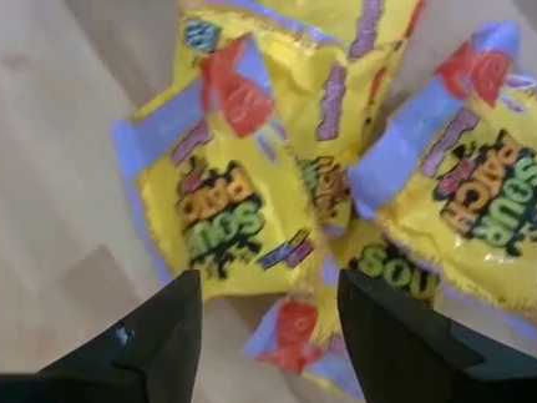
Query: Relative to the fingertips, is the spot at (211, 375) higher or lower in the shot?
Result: lower
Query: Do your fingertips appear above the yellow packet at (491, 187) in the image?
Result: no
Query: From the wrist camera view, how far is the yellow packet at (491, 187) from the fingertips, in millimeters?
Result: approximately 77 mm
